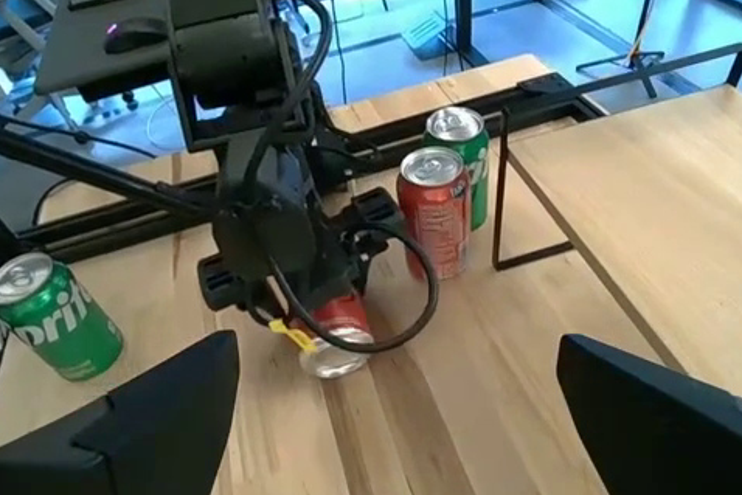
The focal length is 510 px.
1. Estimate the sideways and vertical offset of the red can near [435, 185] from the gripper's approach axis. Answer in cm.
4.8 cm to the right, 3.0 cm down
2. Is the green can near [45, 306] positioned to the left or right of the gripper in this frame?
left
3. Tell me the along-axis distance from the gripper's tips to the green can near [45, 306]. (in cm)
27.4 cm
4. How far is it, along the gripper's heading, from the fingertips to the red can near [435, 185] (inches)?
12.7 in
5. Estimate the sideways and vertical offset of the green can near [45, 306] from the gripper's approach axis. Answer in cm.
27.1 cm to the left, 12.0 cm down
